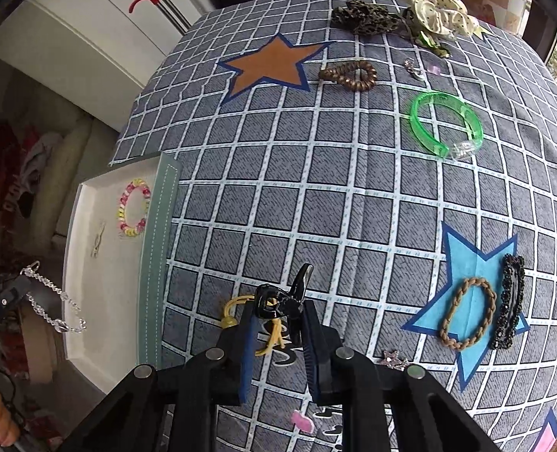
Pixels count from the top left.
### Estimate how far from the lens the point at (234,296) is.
197 mm

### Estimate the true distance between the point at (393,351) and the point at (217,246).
175 mm

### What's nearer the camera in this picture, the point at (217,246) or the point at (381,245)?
The point at (381,245)

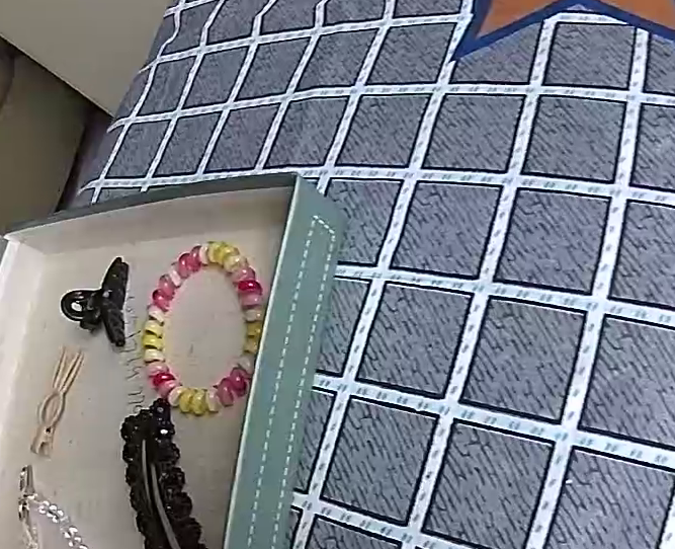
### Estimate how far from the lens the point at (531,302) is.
201 mm

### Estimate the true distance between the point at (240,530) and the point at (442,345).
92 mm

